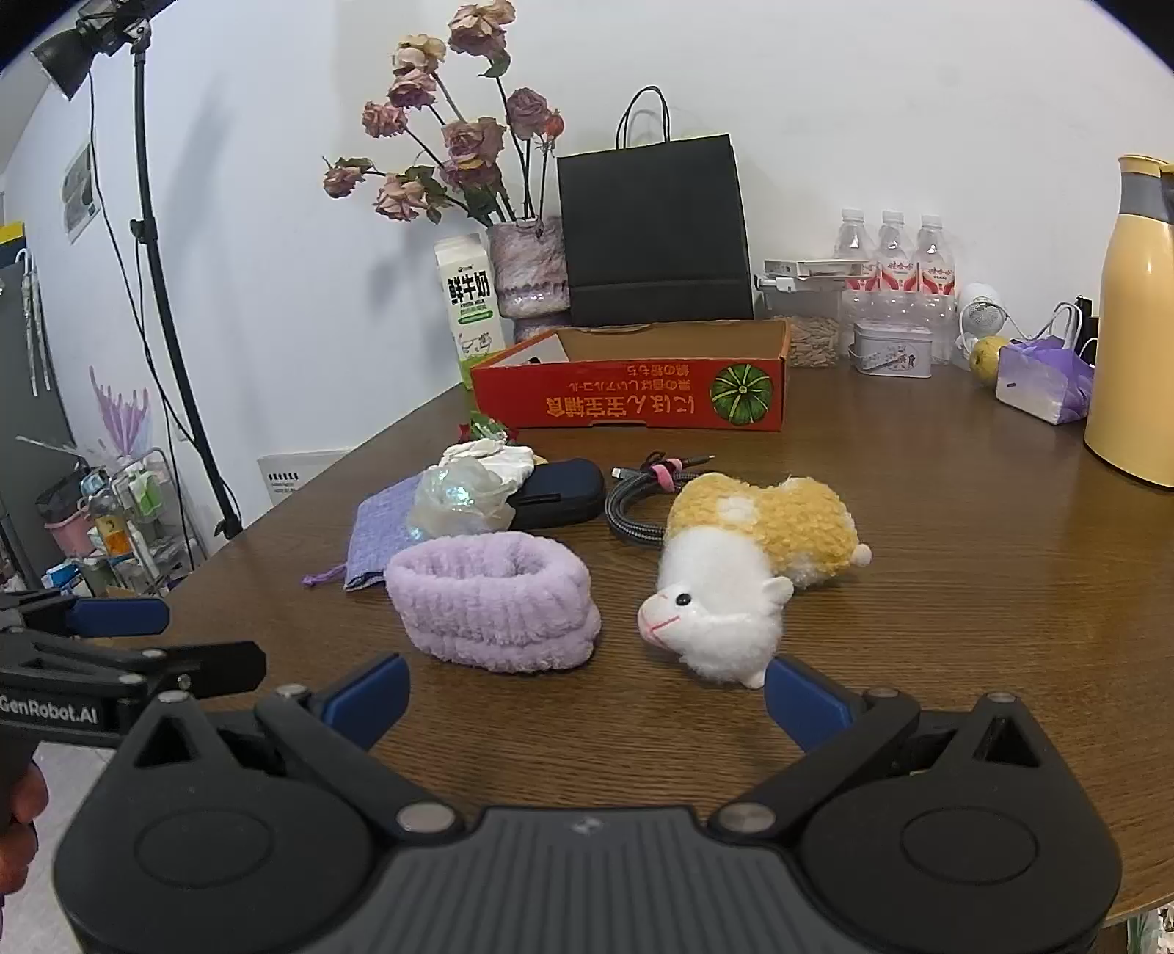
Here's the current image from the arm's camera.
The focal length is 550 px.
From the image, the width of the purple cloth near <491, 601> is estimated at 6.4 centimetres.
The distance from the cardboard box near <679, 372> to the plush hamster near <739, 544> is 28.5 centimetres.
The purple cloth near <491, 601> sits 23.2 centimetres from the camera.
